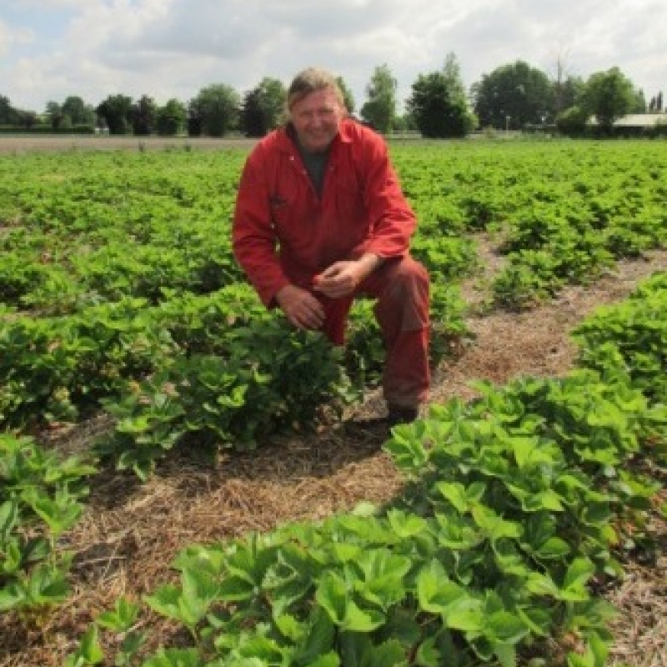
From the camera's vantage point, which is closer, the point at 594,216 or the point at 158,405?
the point at 158,405

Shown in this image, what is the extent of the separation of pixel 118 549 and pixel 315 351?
1341 millimetres

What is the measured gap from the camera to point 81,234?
10.2 metres

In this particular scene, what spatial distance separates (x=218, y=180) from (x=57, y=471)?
14226 mm

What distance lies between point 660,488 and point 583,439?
2.84ft

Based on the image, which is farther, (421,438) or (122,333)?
(122,333)

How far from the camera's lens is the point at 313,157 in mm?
4062

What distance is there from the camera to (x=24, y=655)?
7.83 feet

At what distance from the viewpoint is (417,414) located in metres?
4.12

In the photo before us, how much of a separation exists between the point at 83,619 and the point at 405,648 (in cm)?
123

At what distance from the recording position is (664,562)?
9.66 feet

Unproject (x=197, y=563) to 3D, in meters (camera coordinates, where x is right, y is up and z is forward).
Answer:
(-0.39, -0.66, 2.20)

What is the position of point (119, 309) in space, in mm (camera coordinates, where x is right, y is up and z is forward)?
(-1188, 132, 4246)

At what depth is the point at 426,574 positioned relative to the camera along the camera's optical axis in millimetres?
1913

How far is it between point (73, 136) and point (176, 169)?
5500 centimetres

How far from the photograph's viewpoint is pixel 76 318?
4.15 metres

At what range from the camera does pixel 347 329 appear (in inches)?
190

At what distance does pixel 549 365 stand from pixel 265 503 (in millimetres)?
2540

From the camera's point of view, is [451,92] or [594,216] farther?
[451,92]

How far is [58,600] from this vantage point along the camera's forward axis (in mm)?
2303

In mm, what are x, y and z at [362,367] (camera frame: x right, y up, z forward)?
(171, -201, 4555)

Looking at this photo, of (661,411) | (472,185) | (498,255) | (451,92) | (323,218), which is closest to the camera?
(661,411)

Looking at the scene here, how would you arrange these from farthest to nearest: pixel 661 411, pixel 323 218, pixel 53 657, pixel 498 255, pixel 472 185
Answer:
pixel 472 185 → pixel 498 255 → pixel 323 218 → pixel 661 411 → pixel 53 657
